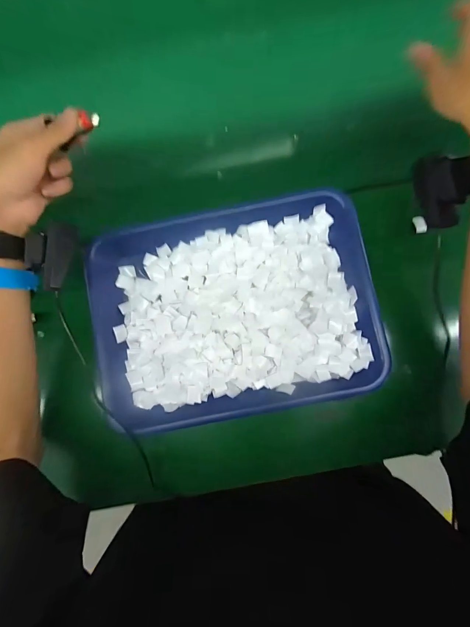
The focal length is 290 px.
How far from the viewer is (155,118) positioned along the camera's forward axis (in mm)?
644

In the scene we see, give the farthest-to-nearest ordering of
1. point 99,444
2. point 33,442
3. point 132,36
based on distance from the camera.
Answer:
point 132,36 > point 99,444 > point 33,442

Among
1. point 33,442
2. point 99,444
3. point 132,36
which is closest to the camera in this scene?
point 33,442

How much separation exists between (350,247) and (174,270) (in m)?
0.225

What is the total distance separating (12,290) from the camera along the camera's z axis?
0.971 feet

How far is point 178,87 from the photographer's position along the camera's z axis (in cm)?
63.6

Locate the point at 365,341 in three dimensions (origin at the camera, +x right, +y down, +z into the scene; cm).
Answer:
(15.7, 3.3, 35.0)

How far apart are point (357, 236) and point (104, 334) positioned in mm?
330

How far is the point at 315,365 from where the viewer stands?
1.156ft

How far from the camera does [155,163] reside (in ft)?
2.243

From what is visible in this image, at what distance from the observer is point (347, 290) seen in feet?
1.186

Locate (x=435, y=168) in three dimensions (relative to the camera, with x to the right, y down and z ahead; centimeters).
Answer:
(19.0, -13.7, 27.6)

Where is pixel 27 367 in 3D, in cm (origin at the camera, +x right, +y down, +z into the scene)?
(-22.4, 5.8, 31.5)

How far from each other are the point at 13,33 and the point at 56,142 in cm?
36.5

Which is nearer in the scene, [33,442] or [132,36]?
[33,442]

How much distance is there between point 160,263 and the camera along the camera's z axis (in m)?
0.384

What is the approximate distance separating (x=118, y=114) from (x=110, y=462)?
652mm

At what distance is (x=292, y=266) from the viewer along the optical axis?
0.368 metres

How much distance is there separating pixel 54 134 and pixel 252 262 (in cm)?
24.9

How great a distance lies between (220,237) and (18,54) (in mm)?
498

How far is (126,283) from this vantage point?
0.383m

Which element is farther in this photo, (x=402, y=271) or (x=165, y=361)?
(x=402, y=271)

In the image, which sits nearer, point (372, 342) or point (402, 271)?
point (372, 342)
